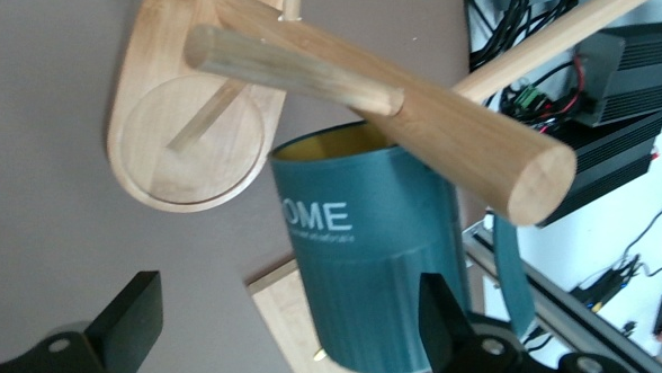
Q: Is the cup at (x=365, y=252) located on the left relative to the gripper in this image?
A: no
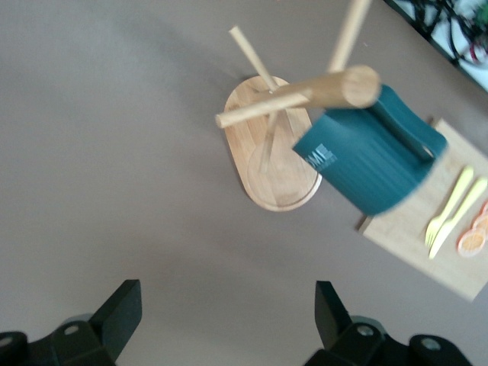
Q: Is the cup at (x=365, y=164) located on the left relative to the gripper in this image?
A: no
